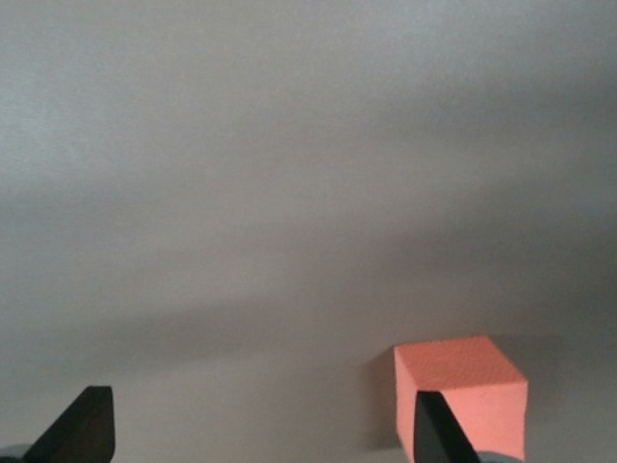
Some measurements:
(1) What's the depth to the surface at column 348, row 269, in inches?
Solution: 12.5
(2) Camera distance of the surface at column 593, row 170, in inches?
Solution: 12.3
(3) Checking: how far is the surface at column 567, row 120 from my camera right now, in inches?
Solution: 12.0
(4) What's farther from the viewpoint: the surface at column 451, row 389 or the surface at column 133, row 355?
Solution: surface at column 133, row 355
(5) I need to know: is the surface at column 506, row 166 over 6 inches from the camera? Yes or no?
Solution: Yes
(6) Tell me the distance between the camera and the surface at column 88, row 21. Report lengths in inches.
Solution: 10.9
